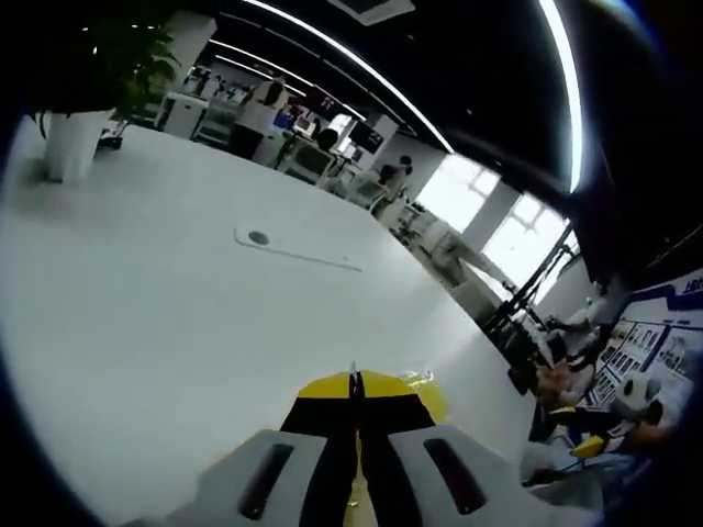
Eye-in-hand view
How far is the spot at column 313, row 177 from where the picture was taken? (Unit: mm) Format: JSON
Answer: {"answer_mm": 2442}
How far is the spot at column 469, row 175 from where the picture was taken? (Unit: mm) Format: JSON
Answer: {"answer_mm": 4786}
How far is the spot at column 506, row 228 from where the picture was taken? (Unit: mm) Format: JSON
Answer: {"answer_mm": 4103}
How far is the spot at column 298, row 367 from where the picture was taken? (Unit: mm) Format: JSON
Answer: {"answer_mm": 236}
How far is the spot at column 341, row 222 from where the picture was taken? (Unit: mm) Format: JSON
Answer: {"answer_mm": 774}
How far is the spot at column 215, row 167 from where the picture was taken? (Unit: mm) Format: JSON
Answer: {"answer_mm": 554}
